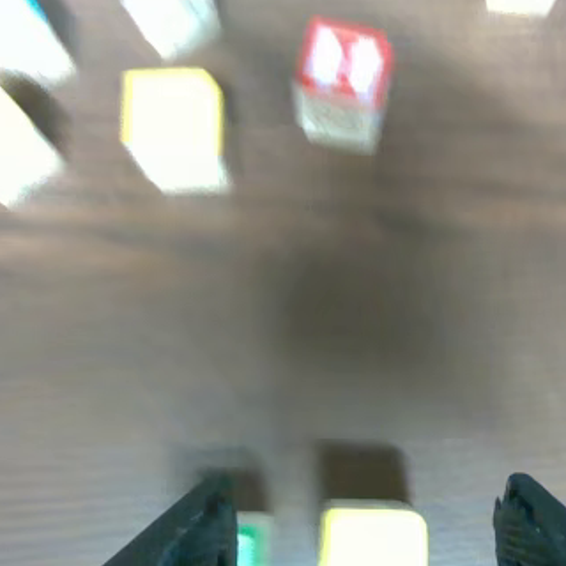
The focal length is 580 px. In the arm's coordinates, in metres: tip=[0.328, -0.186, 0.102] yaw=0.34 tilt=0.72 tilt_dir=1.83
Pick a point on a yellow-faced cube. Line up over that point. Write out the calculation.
Yellow-faced cube: pixel (372, 556)
Going straight down, the gripper lands at: (334, 482)
Gap right in the image ≈ 0.011 m
Gap up in the image ≈ -0.020 m
Image right, in the arm's axes = (cos(yaw), sin(yaw)) = (cos(0.34), sin(0.34)) = (0.943, 0.333)
Image up, in the arm's axes = (-sin(yaw), cos(yaw)) = (-0.333, 0.943)
Move = gap right × image right + gap up × image up = 0.011 × (0.943, 0.333) + (-0.020) × (-0.333, 0.943) = (0.017, -0.015) m
New position = tip + move = (0.328, -0.186) + (0.017, -0.015) = (0.345, -0.201) m
Length of the move = √(0.017² + (-0.015)²) = 0.023 m
Lined up already (within 0.02 m)? 0.023 ≥ 0.02, so no
